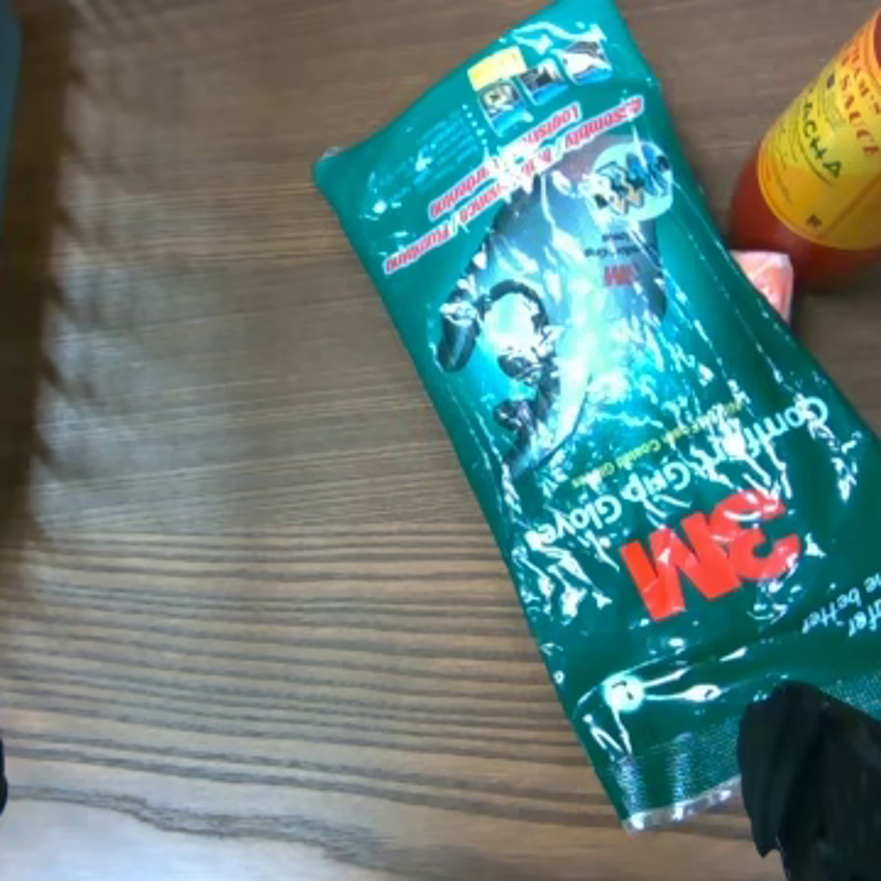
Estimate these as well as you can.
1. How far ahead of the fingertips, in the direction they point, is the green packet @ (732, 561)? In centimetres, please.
15.6 centimetres.
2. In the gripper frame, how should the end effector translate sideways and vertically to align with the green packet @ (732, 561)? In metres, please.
Right by 0.120 metres, then down by 0.084 metres.
